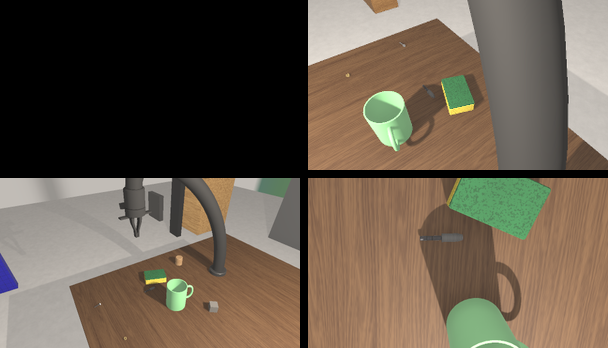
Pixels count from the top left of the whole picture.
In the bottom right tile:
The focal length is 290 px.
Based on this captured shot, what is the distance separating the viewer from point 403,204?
1.246ft

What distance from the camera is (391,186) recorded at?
1.216ft

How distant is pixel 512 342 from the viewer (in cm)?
33.9

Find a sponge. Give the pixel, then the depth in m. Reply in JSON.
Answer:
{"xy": [497, 196], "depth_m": 0.358}

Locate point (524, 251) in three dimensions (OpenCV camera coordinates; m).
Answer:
(0.093, -0.016, 0.423)

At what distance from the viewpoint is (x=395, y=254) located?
39.9cm

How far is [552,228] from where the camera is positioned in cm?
41.8

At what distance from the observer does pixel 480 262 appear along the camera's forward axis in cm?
41.9

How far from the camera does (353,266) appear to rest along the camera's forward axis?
0.40 meters

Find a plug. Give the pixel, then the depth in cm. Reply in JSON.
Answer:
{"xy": [444, 237], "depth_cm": 39.0}

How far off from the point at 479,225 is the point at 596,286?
20.0 cm

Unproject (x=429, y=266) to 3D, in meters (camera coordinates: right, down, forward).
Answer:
(-0.042, 0.005, 0.411)

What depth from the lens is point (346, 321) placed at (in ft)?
1.38
